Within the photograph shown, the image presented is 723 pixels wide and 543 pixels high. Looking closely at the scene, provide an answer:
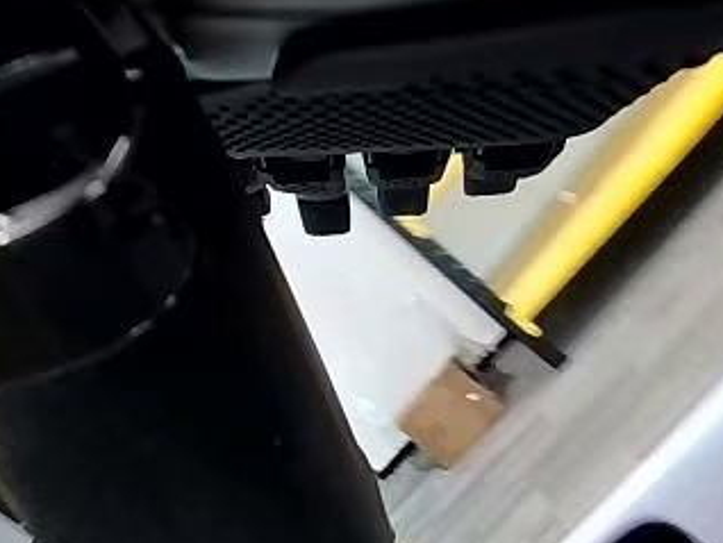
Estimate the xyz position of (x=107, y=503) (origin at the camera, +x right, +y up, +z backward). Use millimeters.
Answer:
(-23, -21, -59)

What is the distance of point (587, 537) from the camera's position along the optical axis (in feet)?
1.266

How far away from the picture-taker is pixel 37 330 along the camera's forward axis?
0.053m

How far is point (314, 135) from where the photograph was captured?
7.5 cm

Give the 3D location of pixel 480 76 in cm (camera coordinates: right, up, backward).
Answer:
(1.0, 1.7, -6.5)

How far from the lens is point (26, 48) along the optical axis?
5.2 cm

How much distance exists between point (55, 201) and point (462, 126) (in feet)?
0.133

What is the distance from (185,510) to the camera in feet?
0.196

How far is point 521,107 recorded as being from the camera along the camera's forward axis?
70 mm

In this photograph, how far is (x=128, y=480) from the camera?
0.190 ft

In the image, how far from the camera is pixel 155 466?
0.190 ft

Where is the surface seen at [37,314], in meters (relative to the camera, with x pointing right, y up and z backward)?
(-0.025, -0.003, -0.053)

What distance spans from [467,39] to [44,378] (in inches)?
1.71

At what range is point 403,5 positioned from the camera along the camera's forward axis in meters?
0.057
